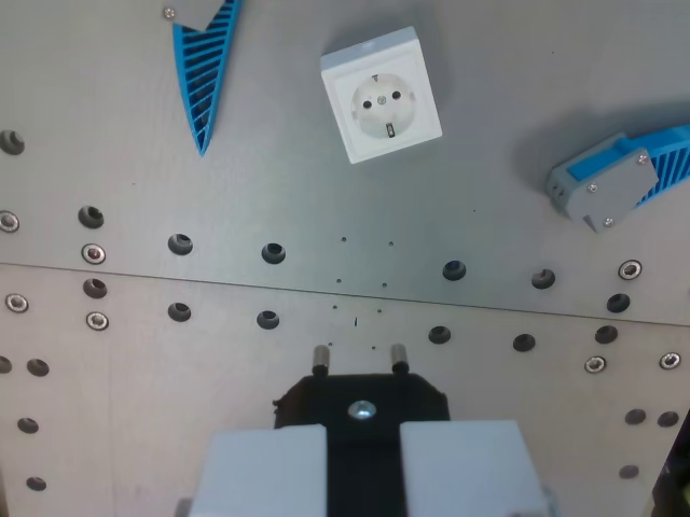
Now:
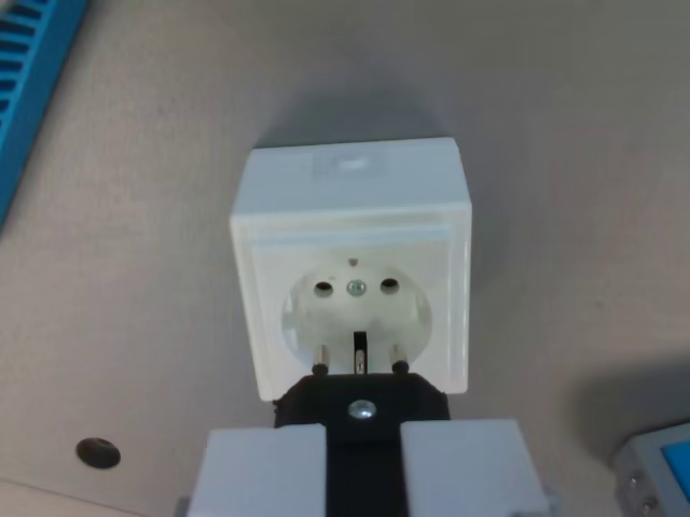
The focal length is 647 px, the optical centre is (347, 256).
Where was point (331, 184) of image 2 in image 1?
[360, 51]
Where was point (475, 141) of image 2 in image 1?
[423, 24]
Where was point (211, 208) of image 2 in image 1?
[308, 91]
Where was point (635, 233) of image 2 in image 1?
[513, 52]
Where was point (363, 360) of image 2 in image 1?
[392, 130]
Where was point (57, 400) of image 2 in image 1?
[248, 222]
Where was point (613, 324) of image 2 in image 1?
[520, 106]
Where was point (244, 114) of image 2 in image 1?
[314, 39]
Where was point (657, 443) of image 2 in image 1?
[564, 168]
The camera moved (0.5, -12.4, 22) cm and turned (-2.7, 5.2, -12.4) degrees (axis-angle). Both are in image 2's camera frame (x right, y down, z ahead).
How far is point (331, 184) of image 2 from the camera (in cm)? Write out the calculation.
Same point in image 1: (360, 51)
Lens distortion: small
Without the rotation = (360, 51) rotated by (2.7, -5.2, 12.4) degrees = (349, 19)
Parallax in y = 19 - 184 = -165 px
Pixels from centre = 19 - 256 = -237 px
Depth = (focal length × move down - pixels from centre × move ahead) / parallax = (647 × (-12.4) - (-237) × 22) / (-165) = (-8022.8 - (-5214)) / (-165) = -2808.8 / (-165) = 17.0 cm
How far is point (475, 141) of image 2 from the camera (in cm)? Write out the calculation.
Same point in image 1: (423, 24)
Lens distortion: small
Without the rotation = (423, 24) rotated by (2.7, -5.2, 12.4) degrees = (417, 7)
Parallax in y = 7 - 141 = -134 px
Pixels from centre = 7 - 256 = -249 px
Depth = (focal length × move down - pixels from centre × move ahead) / parallax = (647 × (-12.4) - (-249) × 22) / (-134) = (-8022.8 - (-5478)) / (-134) = -2544.8 / (-134) = 19.0 cm
